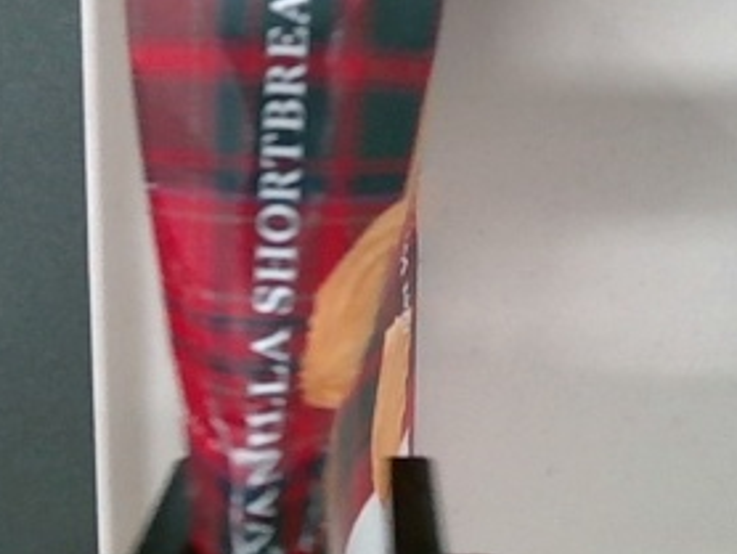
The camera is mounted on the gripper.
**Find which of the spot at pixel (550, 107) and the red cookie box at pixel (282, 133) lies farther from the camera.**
The spot at pixel (550, 107) lies farther out.

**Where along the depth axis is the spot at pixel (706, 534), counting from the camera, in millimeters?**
I'd estimate 249 millimeters.

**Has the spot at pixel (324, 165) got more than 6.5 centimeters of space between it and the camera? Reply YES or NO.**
YES

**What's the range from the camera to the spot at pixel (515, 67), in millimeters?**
218 millimeters, roughly.

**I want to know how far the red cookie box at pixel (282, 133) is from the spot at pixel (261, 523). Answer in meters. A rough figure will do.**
Around 0.05 meters, point to point.

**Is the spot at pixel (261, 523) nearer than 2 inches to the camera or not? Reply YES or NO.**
NO

